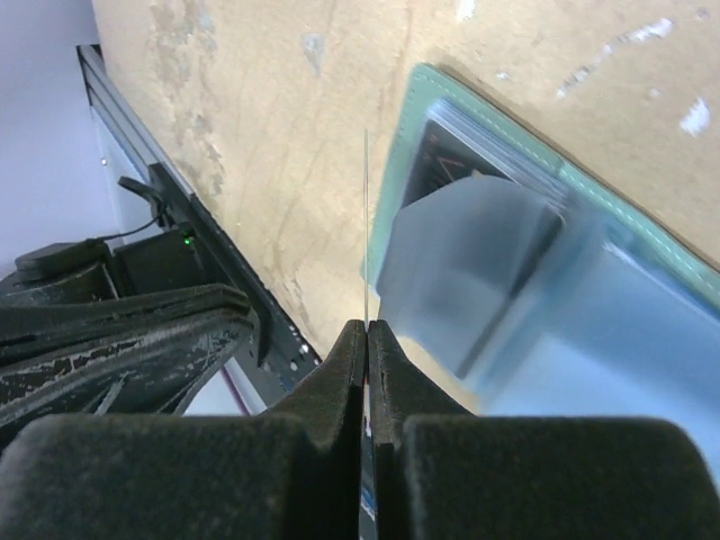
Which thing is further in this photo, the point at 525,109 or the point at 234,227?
the point at 234,227

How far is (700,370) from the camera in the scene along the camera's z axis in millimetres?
113

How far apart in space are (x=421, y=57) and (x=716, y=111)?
90mm

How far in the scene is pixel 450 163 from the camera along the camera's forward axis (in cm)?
15.1

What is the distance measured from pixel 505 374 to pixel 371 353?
72 mm

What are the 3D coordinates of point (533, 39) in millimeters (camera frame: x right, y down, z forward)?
(46, -61, 129)

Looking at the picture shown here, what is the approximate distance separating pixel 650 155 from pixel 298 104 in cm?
16.1

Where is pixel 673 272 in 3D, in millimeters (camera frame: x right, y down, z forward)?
(74, 1, 113)

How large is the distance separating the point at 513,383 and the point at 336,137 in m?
0.126

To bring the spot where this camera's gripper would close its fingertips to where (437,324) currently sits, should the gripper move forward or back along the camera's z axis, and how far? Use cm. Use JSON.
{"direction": "forward", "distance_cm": 3.7}

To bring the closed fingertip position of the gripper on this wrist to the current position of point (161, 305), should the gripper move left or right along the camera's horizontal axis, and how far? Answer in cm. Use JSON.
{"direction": "left", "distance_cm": 5.7}

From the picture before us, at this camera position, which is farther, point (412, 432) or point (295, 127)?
point (295, 127)

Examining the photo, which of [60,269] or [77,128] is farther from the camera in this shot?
[77,128]

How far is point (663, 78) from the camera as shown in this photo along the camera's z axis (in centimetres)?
10.8

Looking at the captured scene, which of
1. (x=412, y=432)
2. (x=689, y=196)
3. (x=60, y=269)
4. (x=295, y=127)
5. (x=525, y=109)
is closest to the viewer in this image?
(x=412, y=432)

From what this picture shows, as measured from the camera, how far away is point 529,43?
13.0 cm

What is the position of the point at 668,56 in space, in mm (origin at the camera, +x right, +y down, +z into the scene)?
(68, -47, 105)

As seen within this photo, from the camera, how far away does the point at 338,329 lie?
281 millimetres

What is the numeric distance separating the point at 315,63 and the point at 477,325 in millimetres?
129

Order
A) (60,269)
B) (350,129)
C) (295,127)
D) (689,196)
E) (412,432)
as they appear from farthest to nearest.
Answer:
(60,269) → (295,127) → (350,129) → (689,196) → (412,432)

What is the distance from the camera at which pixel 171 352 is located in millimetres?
130

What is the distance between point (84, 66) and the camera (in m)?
0.535

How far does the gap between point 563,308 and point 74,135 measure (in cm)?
61.7

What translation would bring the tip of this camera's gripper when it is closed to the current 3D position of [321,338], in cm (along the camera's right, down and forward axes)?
(-2.6, 2.5, 15.6)

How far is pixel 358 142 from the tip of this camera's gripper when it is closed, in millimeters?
90

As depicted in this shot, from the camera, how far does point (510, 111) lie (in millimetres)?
142

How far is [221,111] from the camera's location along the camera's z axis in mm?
304
